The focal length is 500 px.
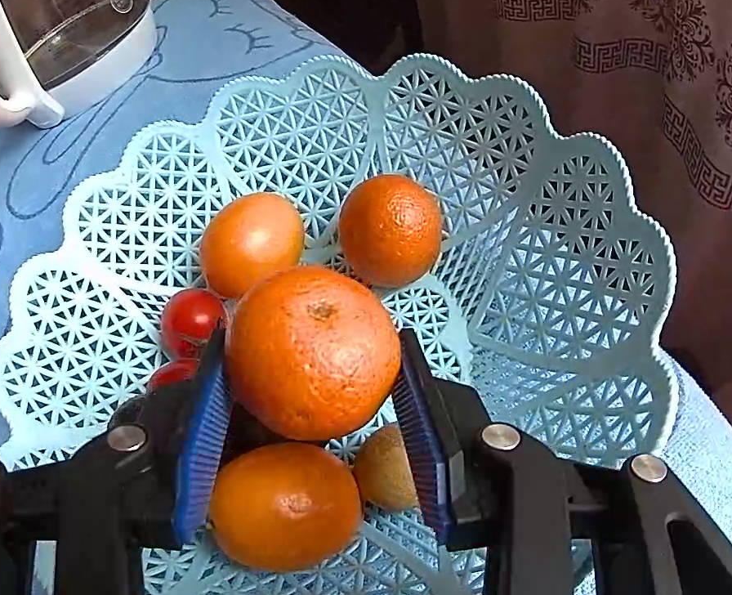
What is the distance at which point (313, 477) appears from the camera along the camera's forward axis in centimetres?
12.3

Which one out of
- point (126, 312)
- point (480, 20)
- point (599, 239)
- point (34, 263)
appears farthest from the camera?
point (480, 20)

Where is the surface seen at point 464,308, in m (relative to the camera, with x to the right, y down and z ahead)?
(0.036, 0.005, 0.180)

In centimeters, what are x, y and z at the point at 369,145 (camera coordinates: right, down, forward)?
(0.2, -6.2, 19.9)

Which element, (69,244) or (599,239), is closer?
(599,239)

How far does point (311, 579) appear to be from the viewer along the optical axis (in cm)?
12.5

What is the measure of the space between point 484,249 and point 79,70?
0.318 metres

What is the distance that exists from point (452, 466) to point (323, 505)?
54 millimetres

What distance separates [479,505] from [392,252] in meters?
0.105

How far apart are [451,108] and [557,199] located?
0.182 feet

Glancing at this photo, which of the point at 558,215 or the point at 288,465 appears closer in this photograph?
the point at 288,465

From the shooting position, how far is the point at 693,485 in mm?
122

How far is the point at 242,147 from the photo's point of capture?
0.204m

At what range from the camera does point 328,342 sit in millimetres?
99

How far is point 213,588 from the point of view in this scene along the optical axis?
0.389 ft

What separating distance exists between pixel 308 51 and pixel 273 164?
142 mm

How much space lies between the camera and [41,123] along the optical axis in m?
0.315

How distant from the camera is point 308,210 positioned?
0.684 ft

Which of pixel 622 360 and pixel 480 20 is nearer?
pixel 622 360

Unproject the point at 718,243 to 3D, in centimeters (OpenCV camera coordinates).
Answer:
(42.0, -4.3, 48.6)

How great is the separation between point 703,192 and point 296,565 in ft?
1.803

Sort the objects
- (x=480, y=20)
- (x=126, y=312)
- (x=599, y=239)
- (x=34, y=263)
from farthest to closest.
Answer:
1. (x=480, y=20)
2. (x=126, y=312)
3. (x=34, y=263)
4. (x=599, y=239)

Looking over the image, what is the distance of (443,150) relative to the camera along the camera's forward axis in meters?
0.188
